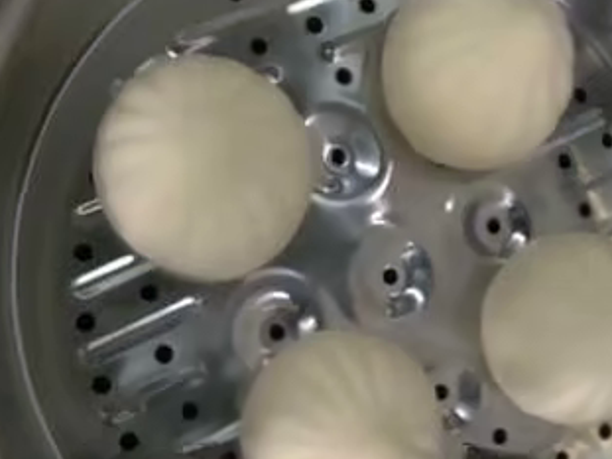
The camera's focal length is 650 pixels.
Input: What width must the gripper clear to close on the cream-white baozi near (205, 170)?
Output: Approx. 7.1 centimetres
